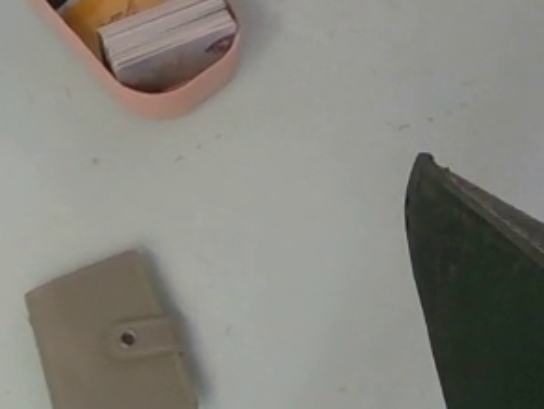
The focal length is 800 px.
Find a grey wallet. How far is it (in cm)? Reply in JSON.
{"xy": [123, 393], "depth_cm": 45.8}
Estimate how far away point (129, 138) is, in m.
0.555
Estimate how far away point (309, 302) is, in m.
0.496
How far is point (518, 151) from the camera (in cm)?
53.8
